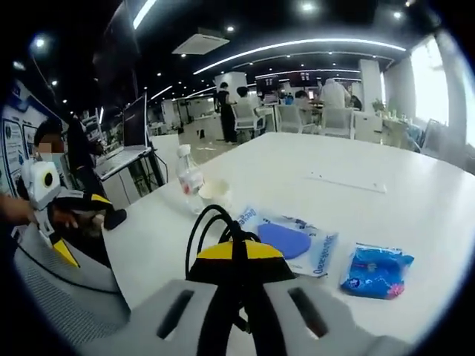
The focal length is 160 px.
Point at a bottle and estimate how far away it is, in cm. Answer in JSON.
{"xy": [188, 172], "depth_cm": 34.5}
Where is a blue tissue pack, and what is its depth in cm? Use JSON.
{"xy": [306, 246], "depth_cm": 24.2}
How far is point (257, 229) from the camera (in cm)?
30.1
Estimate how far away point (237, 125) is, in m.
3.01
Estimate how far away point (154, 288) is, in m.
0.20
